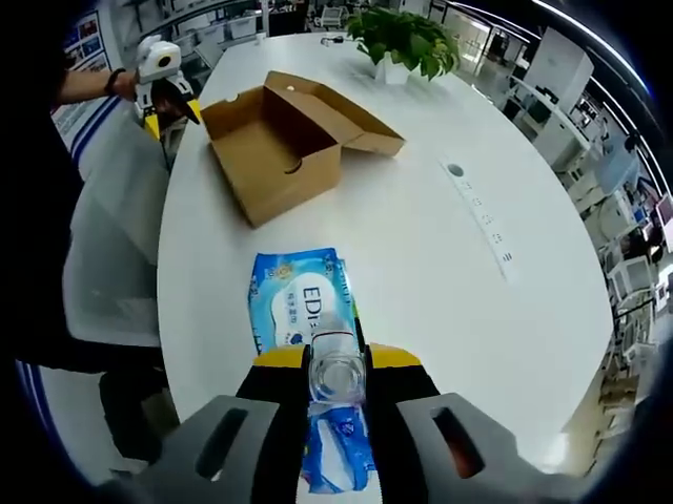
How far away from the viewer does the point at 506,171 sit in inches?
17.03

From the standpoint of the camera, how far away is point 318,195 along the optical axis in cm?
35.1

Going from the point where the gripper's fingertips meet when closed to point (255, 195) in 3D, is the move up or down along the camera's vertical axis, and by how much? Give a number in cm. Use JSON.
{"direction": "up", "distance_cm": 12.2}

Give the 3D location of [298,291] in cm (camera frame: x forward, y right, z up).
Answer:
(24.3, -4.4, -4.8)

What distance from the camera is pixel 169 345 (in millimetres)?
233

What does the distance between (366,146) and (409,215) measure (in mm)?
130

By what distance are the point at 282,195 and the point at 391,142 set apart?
0.652 feet

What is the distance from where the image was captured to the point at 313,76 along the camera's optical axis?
58.0cm

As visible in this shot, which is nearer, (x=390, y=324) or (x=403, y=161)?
(x=390, y=324)

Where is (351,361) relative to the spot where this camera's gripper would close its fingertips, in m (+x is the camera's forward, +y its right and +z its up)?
(-0.030, -0.004, 0.000)

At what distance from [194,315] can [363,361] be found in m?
0.271

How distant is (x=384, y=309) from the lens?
28.1cm

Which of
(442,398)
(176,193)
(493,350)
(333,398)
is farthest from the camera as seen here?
(176,193)

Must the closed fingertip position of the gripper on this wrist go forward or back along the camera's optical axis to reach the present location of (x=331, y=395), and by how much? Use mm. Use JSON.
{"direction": "back", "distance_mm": 40}

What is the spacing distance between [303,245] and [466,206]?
306 millimetres

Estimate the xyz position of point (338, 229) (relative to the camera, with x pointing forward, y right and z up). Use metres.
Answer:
(0.327, 0.001, 0.029)

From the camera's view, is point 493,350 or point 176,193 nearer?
point 493,350

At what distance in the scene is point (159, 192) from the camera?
34.5cm

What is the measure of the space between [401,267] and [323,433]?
23.7 centimetres

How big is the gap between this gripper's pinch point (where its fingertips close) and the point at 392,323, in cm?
16.3

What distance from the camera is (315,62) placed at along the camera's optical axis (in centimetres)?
65.9

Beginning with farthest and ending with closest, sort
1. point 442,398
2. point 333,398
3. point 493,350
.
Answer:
point 493,350 > point 333,398 > point 442,398

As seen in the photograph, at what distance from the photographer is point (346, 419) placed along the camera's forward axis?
0.587 ft

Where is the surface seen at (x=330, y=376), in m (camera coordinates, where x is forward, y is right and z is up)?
(0.093, -0.003, -0.061)

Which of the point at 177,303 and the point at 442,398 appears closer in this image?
the point at 442,398

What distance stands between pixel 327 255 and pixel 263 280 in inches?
3.22

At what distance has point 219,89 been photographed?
0.550 m
